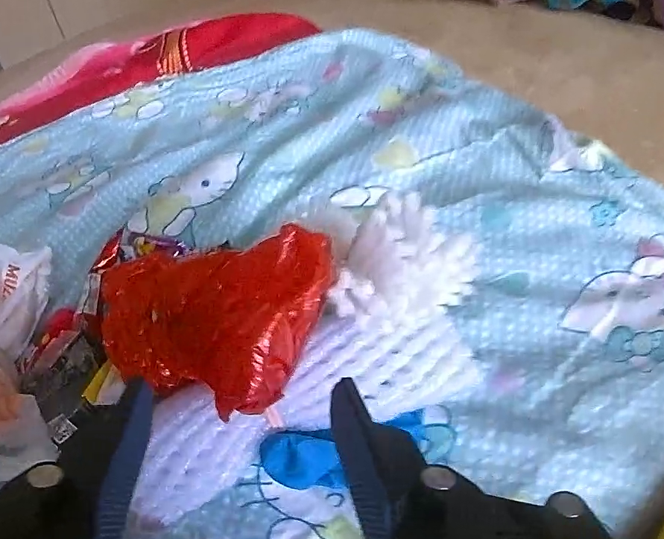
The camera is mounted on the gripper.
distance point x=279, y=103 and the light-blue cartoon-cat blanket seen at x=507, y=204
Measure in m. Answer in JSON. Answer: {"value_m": 0.282}
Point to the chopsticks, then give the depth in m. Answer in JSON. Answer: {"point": null, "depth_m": null}
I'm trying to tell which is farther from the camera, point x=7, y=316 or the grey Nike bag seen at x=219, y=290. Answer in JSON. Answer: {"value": null}
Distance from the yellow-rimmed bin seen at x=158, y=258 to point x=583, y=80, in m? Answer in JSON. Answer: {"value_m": null}
